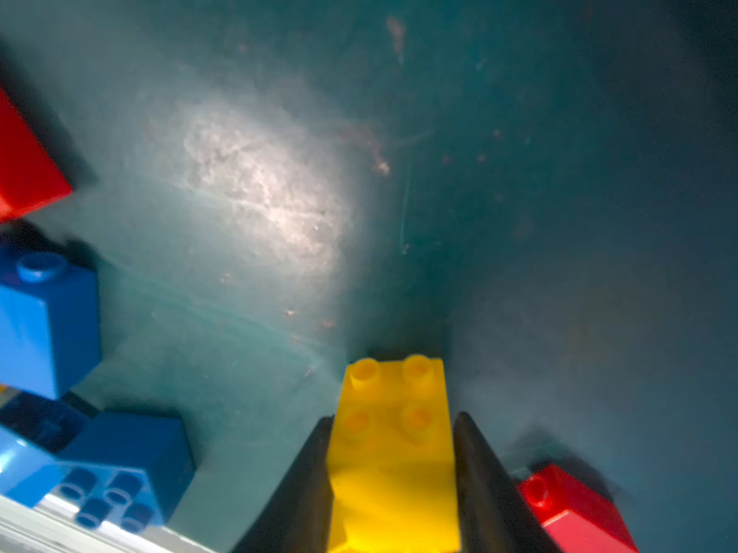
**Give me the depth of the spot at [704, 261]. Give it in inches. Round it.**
3 in.

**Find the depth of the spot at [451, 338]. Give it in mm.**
100 mm.

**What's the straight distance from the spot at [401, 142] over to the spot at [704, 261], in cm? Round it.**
9 cm.

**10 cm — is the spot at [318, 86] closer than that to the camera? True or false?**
True.

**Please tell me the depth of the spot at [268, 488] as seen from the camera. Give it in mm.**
146 mm.

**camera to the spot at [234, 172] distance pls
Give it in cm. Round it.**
8 cm.

